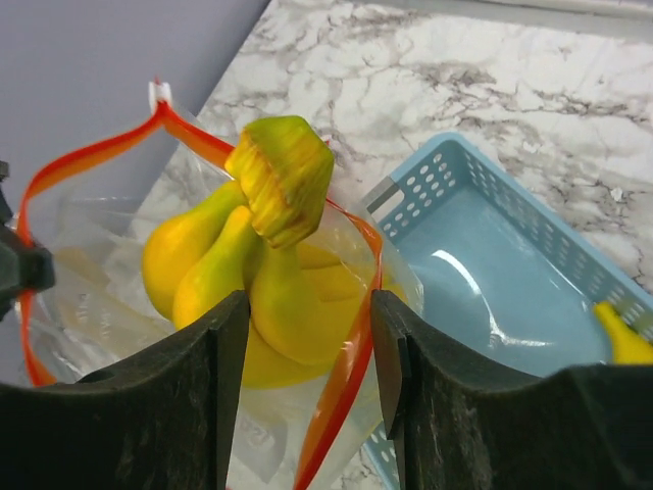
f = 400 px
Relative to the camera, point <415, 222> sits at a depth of 0.407 meters.
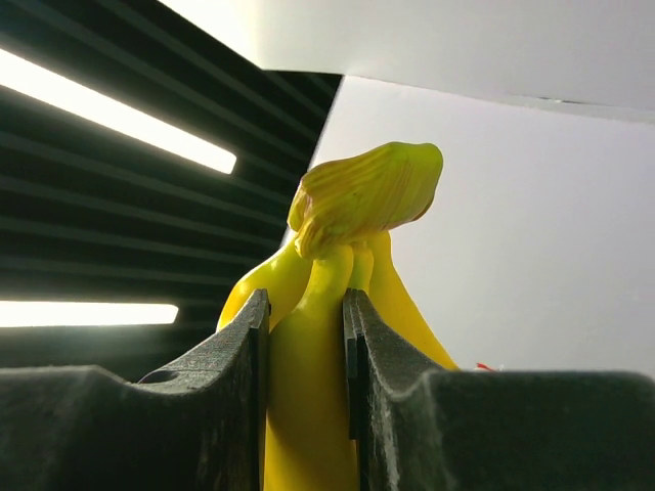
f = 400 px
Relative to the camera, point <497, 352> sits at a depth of 0.672 meters.
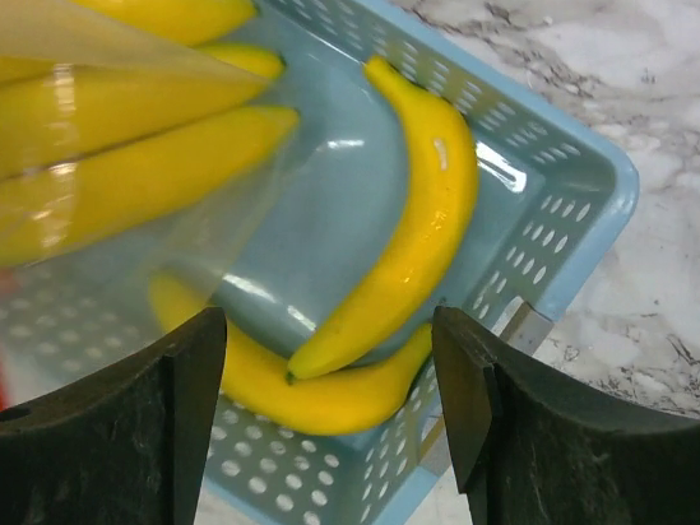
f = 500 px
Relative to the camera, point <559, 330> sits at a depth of 0.272 meters.
